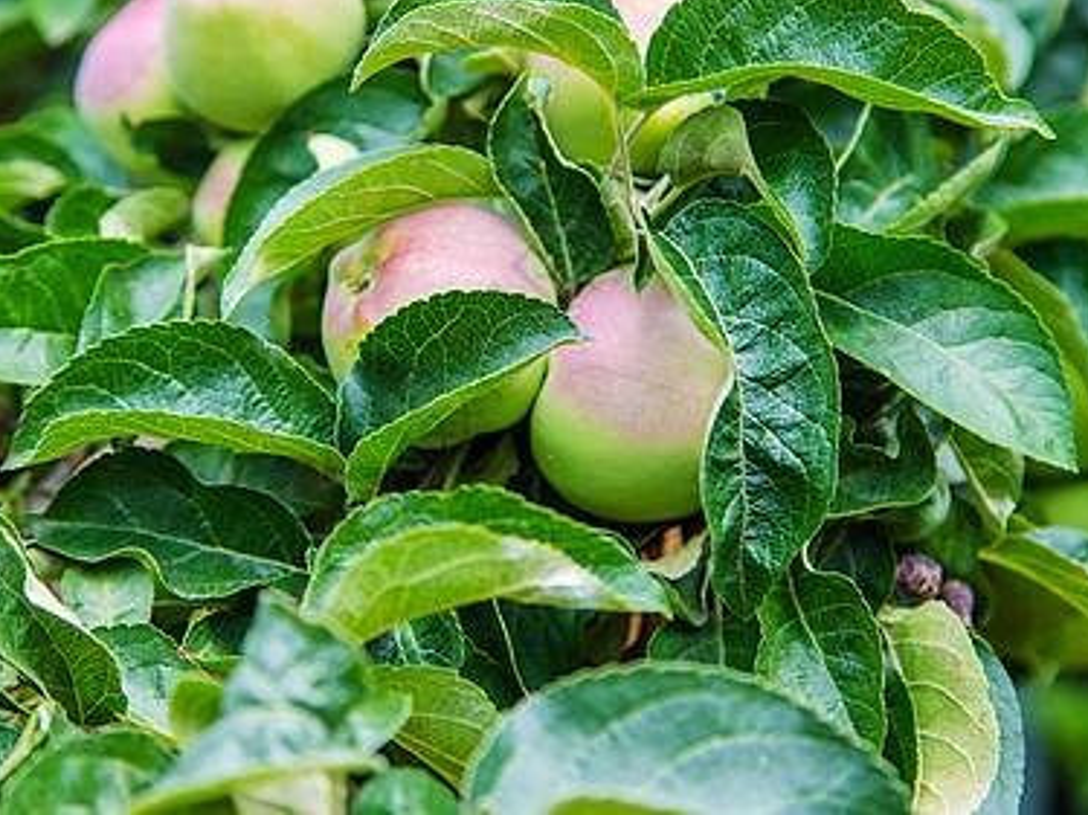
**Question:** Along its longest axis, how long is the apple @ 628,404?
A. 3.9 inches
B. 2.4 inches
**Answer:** B

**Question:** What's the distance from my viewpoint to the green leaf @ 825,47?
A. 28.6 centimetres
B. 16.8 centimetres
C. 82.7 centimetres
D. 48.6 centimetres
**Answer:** D

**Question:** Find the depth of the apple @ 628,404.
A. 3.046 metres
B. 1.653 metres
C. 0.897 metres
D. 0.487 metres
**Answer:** D

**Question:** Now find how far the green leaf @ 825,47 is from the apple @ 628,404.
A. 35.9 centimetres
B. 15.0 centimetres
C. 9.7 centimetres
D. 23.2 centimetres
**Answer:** C

